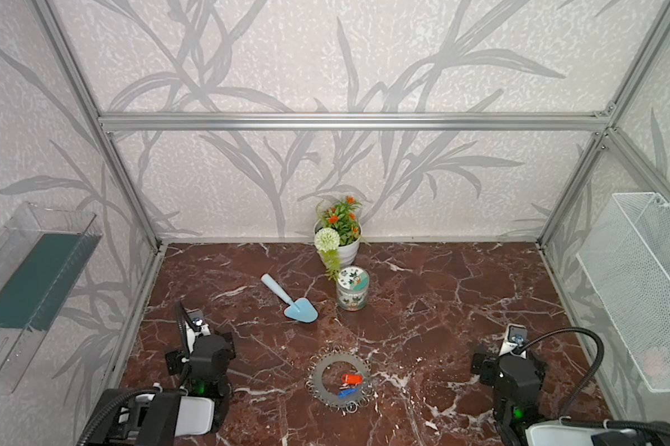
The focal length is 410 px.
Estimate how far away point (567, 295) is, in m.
1.173
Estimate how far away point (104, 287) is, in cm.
103.4
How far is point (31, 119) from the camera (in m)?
0.788
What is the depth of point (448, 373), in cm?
96.6
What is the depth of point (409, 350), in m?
1.007
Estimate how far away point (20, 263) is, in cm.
74.9
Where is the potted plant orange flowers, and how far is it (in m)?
(338, 231), 1.060 m
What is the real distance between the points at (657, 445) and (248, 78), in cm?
96.5
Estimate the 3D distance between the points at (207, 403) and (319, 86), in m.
0.714
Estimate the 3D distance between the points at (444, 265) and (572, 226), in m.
0.374
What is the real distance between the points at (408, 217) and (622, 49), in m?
0.612
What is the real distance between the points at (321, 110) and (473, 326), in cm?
65.6
